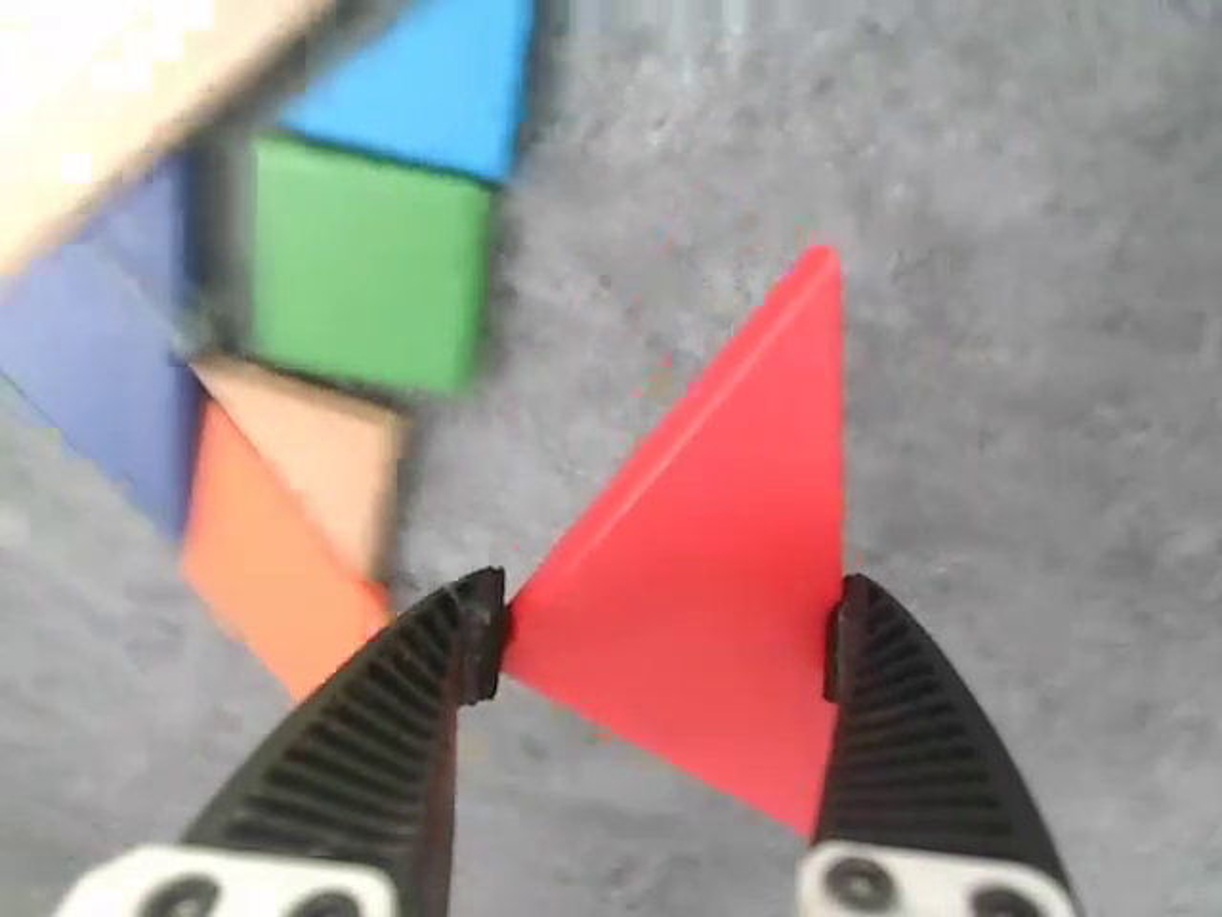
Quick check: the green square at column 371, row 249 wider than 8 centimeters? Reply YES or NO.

NO

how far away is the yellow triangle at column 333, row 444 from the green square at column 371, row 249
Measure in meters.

0.037 meters

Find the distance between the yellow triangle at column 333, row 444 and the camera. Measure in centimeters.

15.8 centimeters

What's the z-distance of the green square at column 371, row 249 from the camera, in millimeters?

142 millimeters

